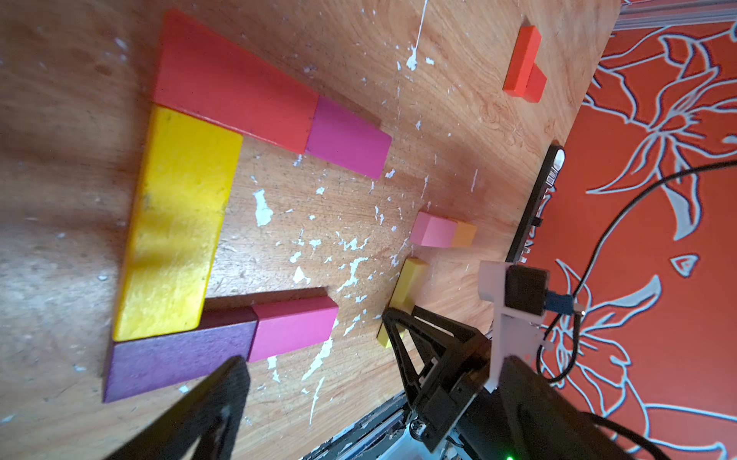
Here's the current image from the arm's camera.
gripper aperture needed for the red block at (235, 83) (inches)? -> approx. 1.1 in
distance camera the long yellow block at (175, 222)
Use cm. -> approx. 10.4 cm
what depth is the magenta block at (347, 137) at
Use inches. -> approx. 5.8 in
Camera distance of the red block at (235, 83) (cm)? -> approx. 10.2 cm
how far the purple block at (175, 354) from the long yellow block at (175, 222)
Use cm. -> approx. 6.1 cm
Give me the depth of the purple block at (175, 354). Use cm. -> approx. 12.0 cm
